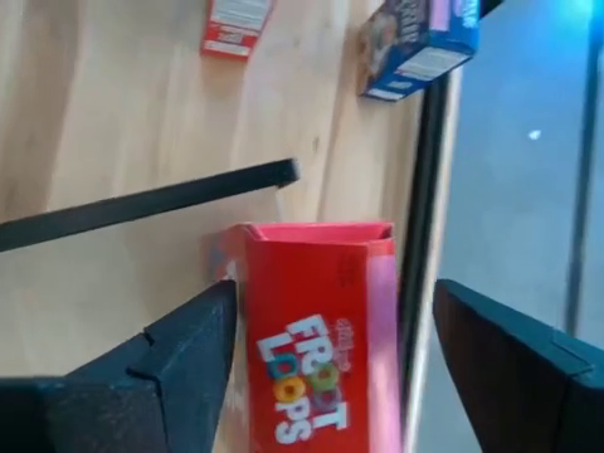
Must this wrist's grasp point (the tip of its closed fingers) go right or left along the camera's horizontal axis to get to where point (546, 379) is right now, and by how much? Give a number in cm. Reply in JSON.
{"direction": "right", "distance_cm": 2.8}

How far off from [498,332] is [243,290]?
0.056 m

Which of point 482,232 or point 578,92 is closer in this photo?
point 482,232

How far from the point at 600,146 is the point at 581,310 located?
673 millimetres

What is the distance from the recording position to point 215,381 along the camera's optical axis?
0.083 meters

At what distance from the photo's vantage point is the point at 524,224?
1.521m

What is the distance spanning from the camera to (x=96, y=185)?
1.080ft

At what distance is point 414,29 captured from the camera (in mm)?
310

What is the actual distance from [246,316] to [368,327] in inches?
1.15

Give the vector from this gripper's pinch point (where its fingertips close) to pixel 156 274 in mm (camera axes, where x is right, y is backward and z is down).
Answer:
(-83, -93, 5)

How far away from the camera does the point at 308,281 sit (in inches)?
3.77

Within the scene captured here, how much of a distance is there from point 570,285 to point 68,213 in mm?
1844

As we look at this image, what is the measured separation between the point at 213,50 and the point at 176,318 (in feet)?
1.056

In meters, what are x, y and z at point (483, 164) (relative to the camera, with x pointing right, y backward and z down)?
(0.654, -1.468, -0.224)

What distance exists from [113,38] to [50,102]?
0.242ft

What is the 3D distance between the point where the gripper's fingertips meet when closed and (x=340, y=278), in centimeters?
1.5

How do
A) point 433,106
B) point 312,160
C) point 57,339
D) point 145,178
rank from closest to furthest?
point 57,339 → point 145,178 → point 312,160 → point 433,106

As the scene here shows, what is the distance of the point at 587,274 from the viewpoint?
5.309 feet

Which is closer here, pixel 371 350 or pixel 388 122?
pixel 371 350

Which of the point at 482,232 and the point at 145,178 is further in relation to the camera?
the point at 482,232

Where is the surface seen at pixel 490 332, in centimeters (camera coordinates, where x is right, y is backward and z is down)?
(3.6, -7.8, 2.0)

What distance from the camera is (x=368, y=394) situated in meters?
0.096

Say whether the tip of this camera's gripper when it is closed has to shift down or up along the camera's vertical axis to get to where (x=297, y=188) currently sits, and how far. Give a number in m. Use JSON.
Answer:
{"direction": "up", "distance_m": 0.055}

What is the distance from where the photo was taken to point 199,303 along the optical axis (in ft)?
0.285

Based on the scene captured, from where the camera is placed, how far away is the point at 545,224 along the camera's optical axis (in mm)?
1556

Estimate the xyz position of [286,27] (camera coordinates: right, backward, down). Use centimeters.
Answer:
(-1.5, -38.6, -18.9)

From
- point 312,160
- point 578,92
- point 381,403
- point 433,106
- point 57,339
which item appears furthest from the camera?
point 578,92
